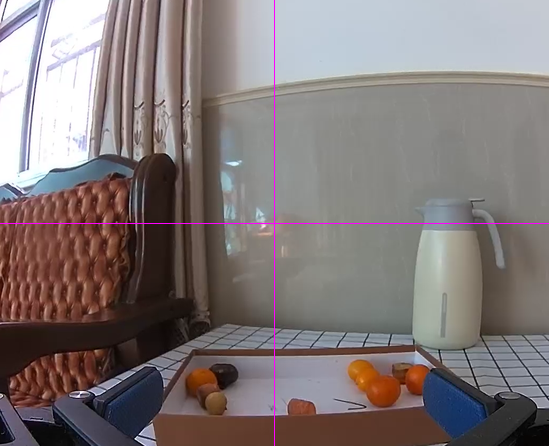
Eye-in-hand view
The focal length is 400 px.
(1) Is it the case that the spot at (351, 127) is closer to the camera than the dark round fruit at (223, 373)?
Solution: No
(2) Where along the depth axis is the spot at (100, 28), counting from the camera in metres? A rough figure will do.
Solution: 1.31
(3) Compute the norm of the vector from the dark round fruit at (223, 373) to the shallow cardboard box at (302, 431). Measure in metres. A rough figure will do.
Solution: 0.19
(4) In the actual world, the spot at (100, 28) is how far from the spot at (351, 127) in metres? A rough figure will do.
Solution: 1.11
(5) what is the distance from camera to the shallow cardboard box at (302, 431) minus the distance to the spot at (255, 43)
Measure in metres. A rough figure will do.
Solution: -0.64
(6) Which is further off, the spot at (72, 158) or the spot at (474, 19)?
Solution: spot at (72, 158)
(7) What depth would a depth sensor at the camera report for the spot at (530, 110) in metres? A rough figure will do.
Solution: 0.72
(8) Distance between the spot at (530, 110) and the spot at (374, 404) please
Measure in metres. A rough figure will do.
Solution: 0.71
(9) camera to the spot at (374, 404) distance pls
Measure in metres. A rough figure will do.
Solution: 0.43
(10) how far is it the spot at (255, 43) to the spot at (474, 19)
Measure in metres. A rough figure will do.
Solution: 0.55
